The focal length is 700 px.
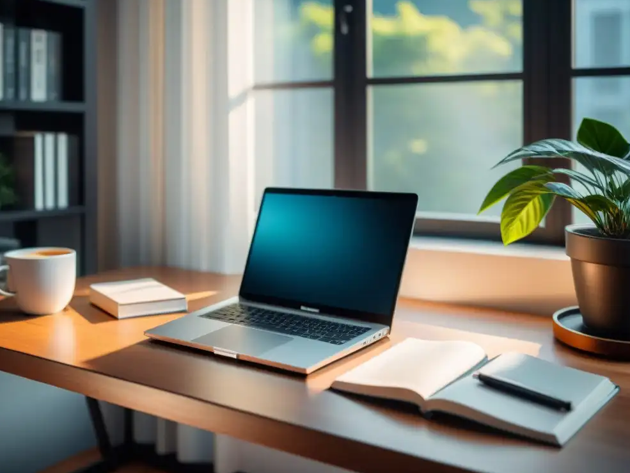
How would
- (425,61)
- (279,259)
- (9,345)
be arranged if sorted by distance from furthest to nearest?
(425,61)
(279,259)
(9,345)

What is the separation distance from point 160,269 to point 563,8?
3.94 ft

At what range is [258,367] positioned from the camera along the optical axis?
1078 mm

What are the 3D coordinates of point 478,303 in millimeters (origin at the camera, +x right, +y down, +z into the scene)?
(365, 150, 1553)

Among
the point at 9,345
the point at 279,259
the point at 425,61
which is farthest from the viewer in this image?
the point at 425,61

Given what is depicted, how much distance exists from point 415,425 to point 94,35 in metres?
1.46

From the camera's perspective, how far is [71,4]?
182 centimetres

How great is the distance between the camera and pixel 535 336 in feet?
4.16

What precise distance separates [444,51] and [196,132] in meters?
0.70

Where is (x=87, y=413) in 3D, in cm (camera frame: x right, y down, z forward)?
(-67, 52, 205)

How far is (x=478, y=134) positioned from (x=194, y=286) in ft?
2.72

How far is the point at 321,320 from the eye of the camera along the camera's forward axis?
1.29 meters

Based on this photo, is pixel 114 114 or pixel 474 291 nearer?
pixel 474 291

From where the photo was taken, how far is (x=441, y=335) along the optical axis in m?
1.27

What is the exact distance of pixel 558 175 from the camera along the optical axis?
1.61 metres

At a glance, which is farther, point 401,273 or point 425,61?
point 425,61

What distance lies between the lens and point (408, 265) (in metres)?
1.65

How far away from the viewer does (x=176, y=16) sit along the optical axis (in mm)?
1887

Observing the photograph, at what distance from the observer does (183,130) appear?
1909 millimetres

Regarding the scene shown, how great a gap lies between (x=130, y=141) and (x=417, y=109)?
832 millimetres

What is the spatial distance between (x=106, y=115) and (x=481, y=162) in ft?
3.82

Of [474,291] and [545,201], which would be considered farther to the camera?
[474,291]

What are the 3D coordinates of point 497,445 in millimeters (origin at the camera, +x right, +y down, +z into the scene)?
(212, 243, 809)
